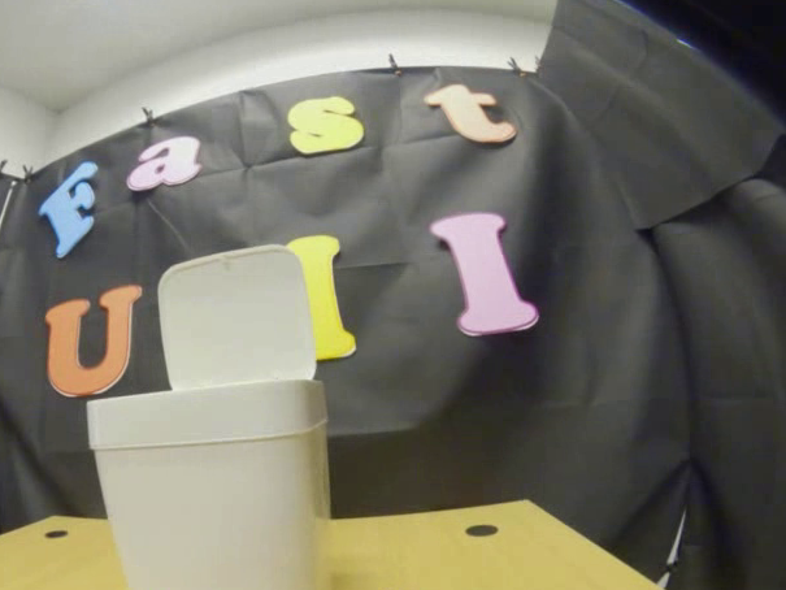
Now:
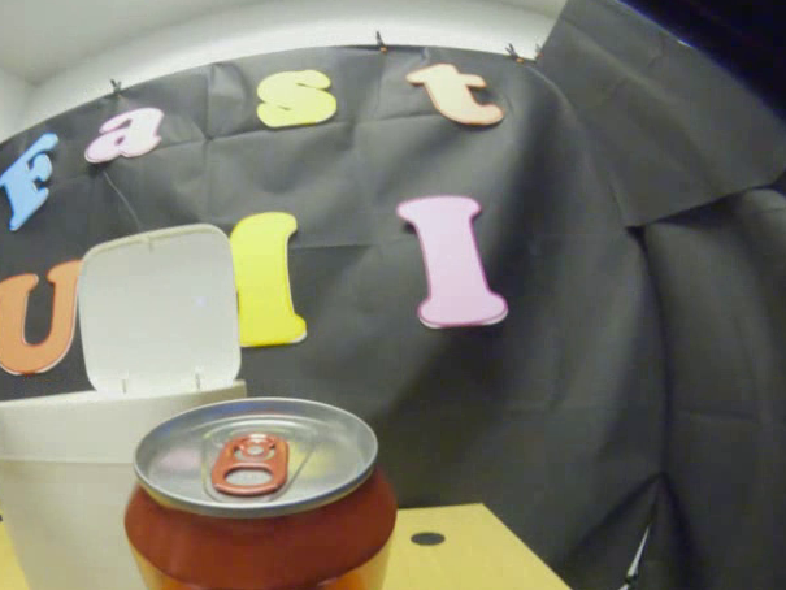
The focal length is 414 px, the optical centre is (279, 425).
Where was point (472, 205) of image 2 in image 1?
[498, 221]
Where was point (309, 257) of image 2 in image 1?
[353, 277]
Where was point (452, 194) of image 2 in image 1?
[479, 211]
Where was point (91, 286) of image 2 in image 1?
[172, 304]
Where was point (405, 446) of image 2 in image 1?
[454, 448]
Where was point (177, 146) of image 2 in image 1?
[217, 173]
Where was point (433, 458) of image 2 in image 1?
[480, 457]
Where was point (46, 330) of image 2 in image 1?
[101, 353]
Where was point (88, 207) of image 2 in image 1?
[135, 234]
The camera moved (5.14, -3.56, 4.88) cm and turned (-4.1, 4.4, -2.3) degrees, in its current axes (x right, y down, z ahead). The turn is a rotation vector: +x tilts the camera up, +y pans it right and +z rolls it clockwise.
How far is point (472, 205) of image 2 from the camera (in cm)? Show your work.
Same point in image 1: (498, 221)
Lens distortion: too large to triangulate
Estimated depth ≈ 61.5 cm
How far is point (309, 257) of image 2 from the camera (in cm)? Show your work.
Same point in image 1: (353, 277)
Lens distortion: too large to triangulate
Estimated depth ≈ 73.2 cm
